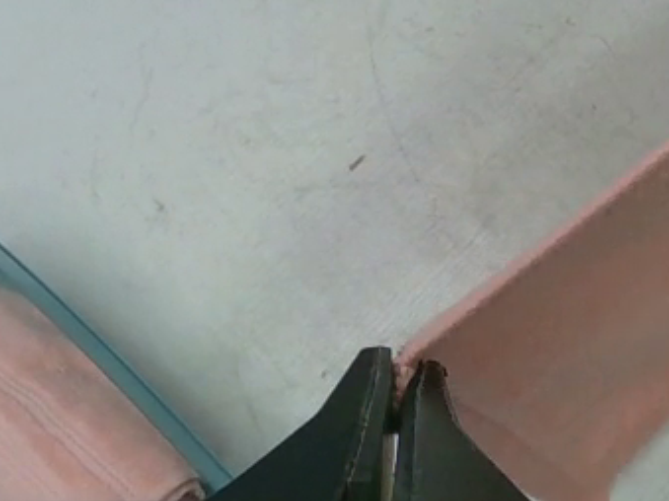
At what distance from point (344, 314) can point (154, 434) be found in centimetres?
11.9

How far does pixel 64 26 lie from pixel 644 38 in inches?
14.26

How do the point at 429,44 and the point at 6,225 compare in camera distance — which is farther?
the point at 6,225

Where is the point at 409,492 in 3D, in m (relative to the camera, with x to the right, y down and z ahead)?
(0.008, 0.026, 0.082)

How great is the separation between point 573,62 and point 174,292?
267 mm

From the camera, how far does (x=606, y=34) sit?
16.92 inches

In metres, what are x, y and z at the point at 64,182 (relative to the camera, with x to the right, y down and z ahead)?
(-0.167, -0.042, 0.506)

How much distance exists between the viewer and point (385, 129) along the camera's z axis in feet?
1.49

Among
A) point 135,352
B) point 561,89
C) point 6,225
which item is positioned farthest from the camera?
point 6,225

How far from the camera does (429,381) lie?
12.4 centimetres

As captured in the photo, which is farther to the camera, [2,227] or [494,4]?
[2,227]

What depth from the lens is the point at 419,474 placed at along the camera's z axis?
0.283 ft

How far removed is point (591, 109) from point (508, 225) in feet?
0.26

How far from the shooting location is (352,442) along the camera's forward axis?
0.10 metres

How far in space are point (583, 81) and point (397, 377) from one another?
0.35 meters

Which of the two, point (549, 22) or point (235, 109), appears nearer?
point (549, 22)

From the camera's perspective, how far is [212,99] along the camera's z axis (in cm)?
48.9

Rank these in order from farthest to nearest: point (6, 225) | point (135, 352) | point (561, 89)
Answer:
1. point (6, 225)
2. point (135, 352)
3. point (561, 89)

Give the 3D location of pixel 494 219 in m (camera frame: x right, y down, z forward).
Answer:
(0.090, -0.017, 0.428)

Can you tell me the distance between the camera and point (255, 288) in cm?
45.9

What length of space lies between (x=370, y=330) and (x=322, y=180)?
0.09 meters

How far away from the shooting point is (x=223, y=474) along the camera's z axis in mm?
421

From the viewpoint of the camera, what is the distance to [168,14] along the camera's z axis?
1.666 feet
